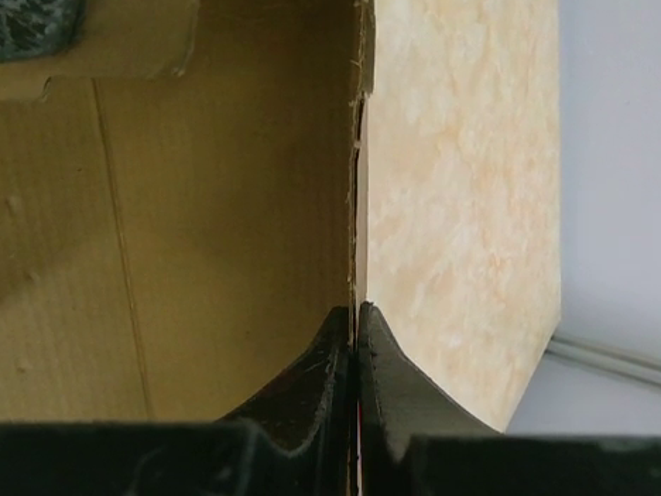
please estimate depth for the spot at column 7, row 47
around 8.2 centimetres

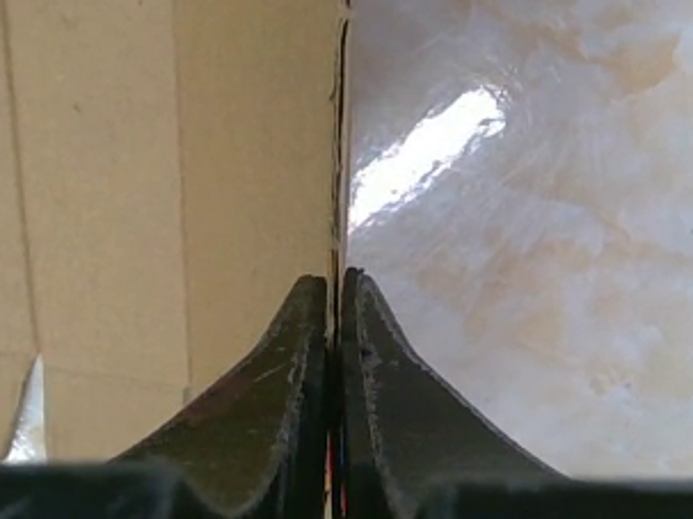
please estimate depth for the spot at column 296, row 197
around 24.8 centimetres

